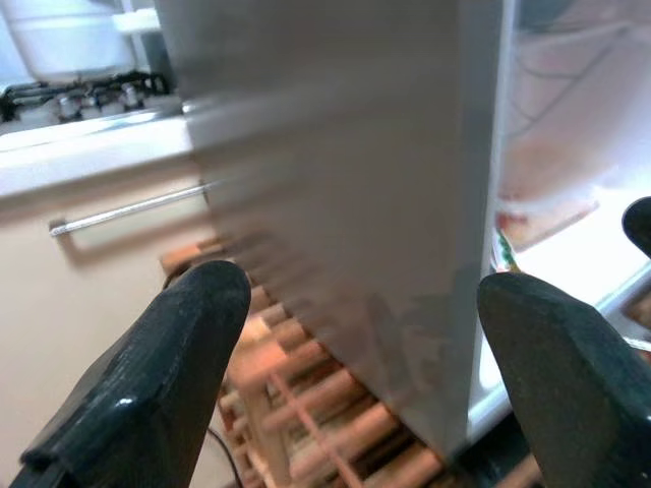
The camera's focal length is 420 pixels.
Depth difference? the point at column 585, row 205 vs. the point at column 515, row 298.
Around 15.1 inches
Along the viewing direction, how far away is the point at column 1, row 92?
Around 30.2 inches
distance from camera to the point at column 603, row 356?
Around 2.5 inches
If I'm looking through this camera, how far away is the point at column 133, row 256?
Around 21.3 inches
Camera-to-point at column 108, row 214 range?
Around 19.8 inches
